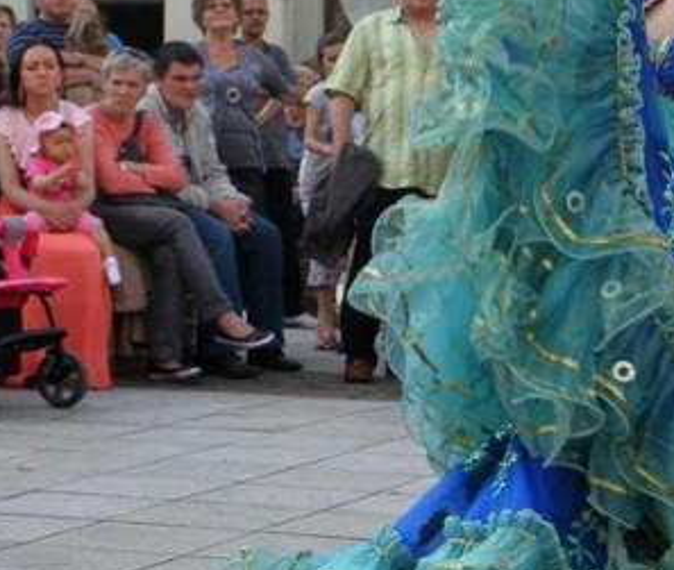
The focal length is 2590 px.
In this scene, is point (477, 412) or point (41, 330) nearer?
point (477, 412)

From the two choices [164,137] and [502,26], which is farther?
[164,137]

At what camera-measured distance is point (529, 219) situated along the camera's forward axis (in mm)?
4723

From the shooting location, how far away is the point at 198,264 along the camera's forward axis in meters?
12.5

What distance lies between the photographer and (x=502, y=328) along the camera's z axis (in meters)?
4.69

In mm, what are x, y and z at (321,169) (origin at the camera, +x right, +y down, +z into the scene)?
(-84, -614, 13709)

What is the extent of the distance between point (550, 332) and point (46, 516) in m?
3.83

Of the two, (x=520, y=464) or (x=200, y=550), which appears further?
(x=200, y=550)

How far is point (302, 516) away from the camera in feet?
27.1

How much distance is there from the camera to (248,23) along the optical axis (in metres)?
15.5

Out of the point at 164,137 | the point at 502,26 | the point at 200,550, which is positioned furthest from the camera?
the point at 164,137

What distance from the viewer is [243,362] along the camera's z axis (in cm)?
1277

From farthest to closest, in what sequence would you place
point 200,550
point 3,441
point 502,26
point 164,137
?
1. point 164,137
2. point 3,441
3. point 200,550
4. point 502,26

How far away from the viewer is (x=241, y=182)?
1417 cm

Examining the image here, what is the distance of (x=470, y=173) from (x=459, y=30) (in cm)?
27

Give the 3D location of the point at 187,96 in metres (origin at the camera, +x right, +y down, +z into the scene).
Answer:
(-0.75, -0.94, 12.97)

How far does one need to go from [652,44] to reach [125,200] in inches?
298

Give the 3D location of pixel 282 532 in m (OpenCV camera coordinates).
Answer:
(-0.17, 0.76, 7.92)

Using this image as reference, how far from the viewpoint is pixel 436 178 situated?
894 centimetres

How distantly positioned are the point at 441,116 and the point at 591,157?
11.3 inches

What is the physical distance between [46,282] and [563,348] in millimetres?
6817

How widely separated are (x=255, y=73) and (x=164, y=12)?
12926 mm

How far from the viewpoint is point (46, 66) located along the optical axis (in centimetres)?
1231
